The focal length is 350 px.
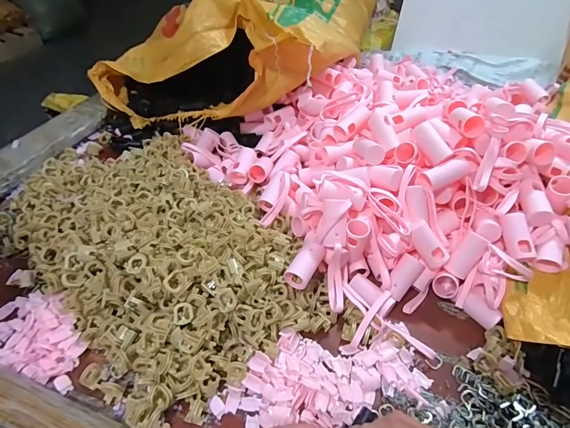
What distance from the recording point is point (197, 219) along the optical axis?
0.509 metres

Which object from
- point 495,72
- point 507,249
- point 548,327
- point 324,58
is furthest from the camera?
point 495,72

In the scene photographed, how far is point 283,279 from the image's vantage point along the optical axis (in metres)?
0.452

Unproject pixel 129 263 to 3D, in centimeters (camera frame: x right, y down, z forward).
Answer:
(-19.2, 6.2, 43.7)

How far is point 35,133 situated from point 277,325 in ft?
1.859

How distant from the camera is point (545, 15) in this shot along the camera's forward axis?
85.8cm

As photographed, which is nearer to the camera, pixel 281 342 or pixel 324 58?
pixel 281 342

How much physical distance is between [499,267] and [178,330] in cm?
41.0

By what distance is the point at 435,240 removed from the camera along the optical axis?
44.9cm

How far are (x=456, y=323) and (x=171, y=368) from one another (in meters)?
0.368

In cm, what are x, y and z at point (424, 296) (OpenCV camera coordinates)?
(19.8, 11.7, 49.1)

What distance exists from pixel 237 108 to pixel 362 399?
0.513m

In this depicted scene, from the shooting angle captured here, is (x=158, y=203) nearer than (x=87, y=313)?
No

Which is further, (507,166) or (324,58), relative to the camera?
(324,58)

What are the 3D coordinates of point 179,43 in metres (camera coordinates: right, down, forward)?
(-0.199, -0.323, 0.670)

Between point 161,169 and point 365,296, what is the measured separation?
37.6 cm

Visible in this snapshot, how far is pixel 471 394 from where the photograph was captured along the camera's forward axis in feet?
1.320

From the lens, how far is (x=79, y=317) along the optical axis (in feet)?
1.386

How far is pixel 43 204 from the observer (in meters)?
0.554

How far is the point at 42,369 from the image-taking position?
0.385 metres

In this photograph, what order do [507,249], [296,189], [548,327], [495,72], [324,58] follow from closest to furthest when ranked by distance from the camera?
[548,327] → [507,249] → [296,189] → [324,58] → [495,72]

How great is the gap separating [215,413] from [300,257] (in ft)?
0.649

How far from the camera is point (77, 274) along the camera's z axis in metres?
0.451
